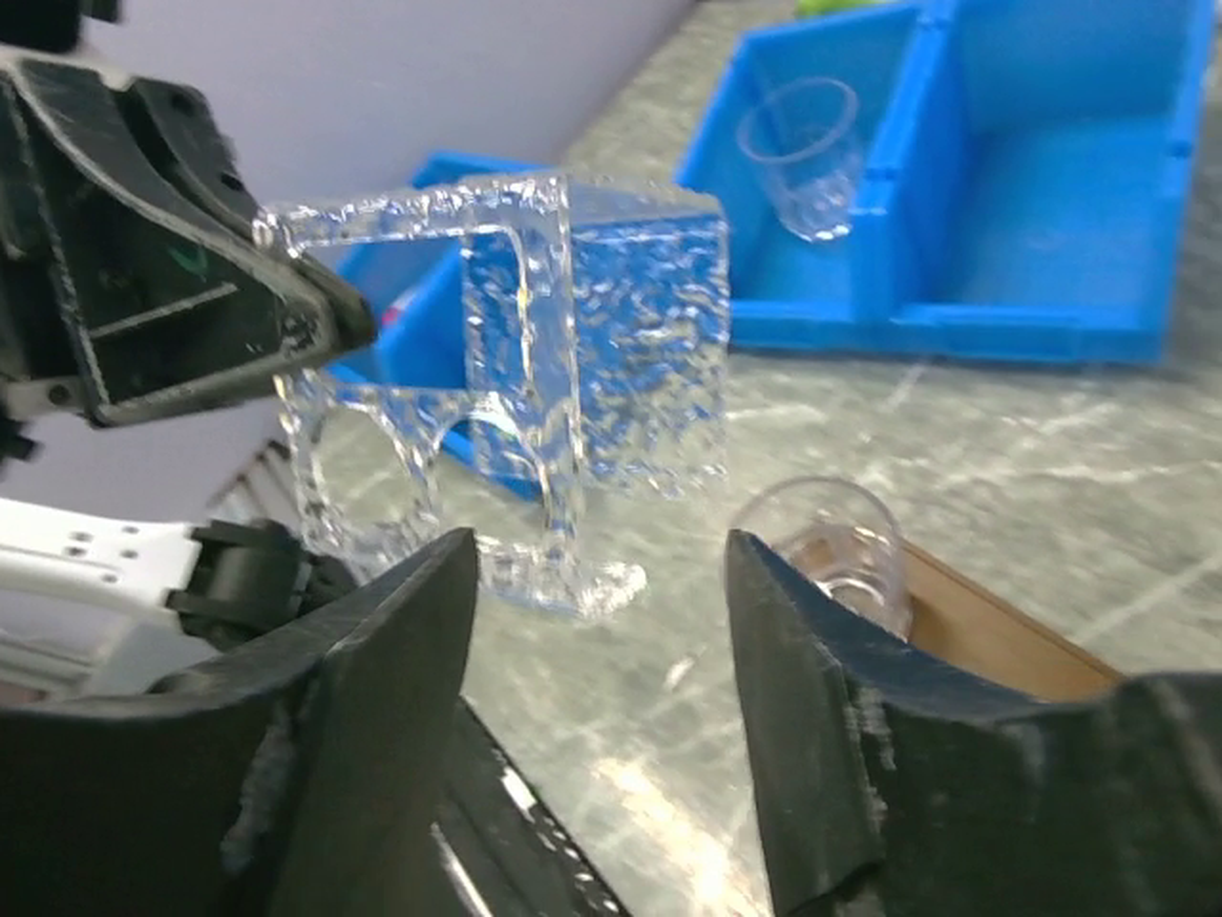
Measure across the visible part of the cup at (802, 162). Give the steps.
Real size ≈ 12.1 cm
Edge pixels: (794, 83), (811, 241)
Size in the image = √((811 − 794)² + (241 − 83)²) = 159 px
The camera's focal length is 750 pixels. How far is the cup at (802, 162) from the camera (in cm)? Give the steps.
Distance = focal length × real size / size in the image = 750 × 12.1 / 159 = 57.1 cm
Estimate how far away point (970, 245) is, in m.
0.526
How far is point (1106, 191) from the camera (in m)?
0.498
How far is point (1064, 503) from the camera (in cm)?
41.6
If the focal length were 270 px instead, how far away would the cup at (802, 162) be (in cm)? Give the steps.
Distance = focal length × real size / size in the image = 270 × 12.1 / 159 = 20.5 cm
